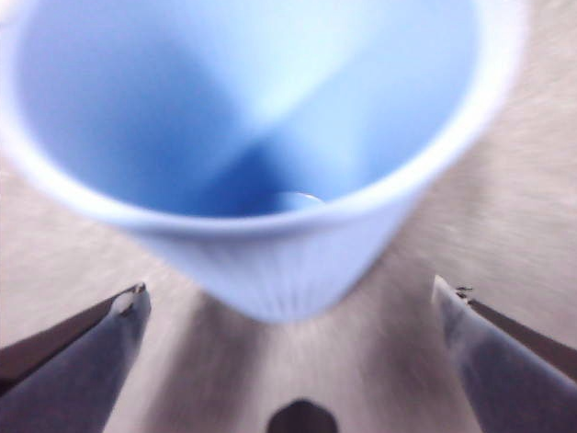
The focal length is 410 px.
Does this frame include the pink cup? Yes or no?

no

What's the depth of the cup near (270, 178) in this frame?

Roughly 16.4 cm from the viewpoint.

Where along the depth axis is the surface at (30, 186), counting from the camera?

About 18.5 cm from the camera.

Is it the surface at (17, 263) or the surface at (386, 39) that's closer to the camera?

the surface at (386, 39)

